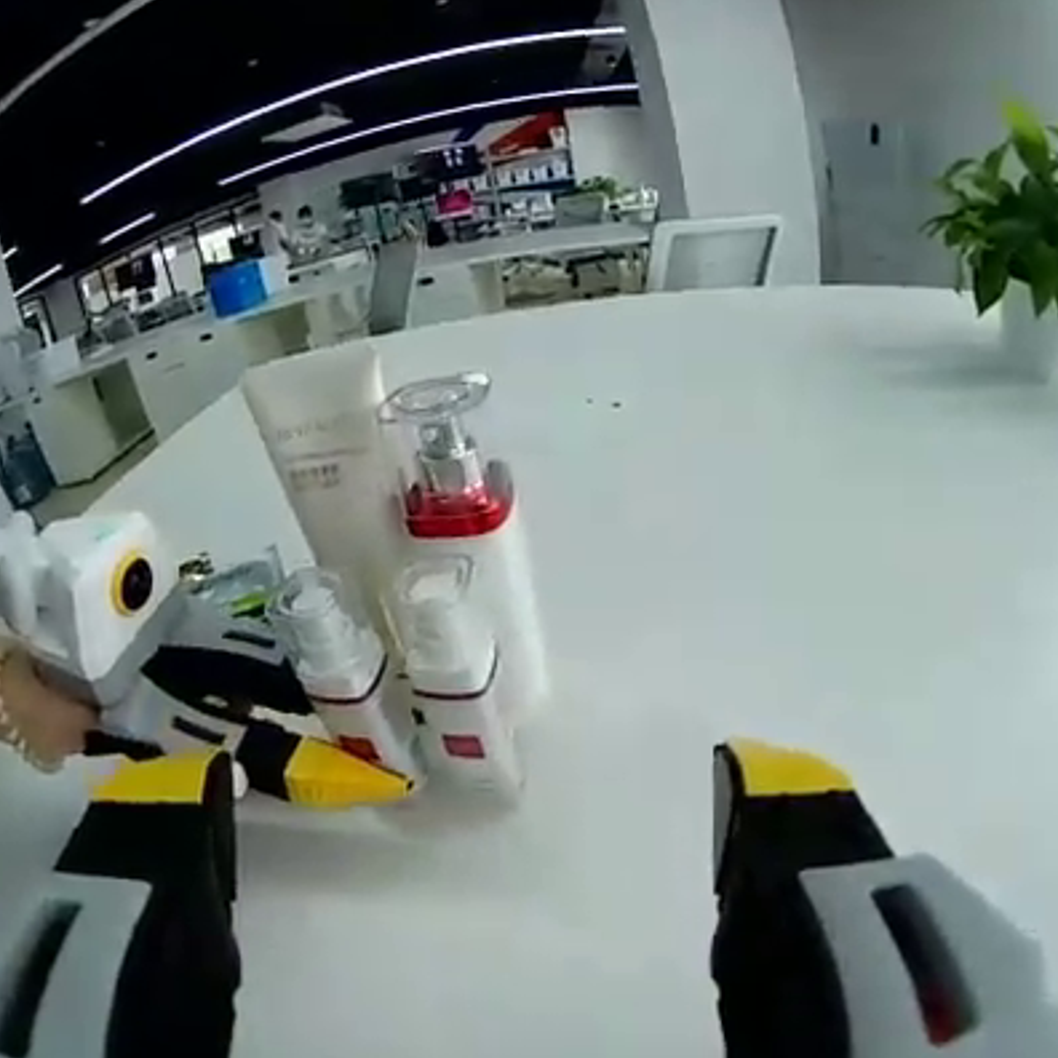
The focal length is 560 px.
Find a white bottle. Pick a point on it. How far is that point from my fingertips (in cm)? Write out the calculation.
Where the fingertips would meet: pixel (517, 736), depth: about 12.8 cm
White bottle: pixel (468, 749), depth: about 19.5 cm
Ahead = object depth - fingertip depth = 19.5 - 12.8 = 6.7 cm
Right of the fingertips: about -1.2 cm
Down from the fingertips: about 3.4 cm
Total distance = sqrt(ahead^2 + right^2 + down^2) = sqrt(6.7^2 + (-1.2)^2 + 3.4^2) = 7.6 cm
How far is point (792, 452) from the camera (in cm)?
41.9
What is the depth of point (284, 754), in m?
0.197
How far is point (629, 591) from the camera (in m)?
0.326
